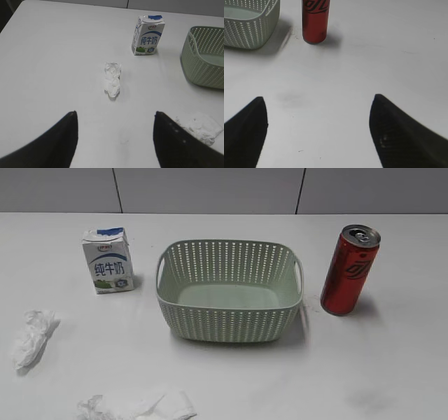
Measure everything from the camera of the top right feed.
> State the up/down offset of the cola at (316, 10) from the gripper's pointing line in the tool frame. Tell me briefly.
A correction of 1.7 cm up.
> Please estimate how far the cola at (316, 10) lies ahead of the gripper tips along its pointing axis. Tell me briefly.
About 29.2 cm along the axis.
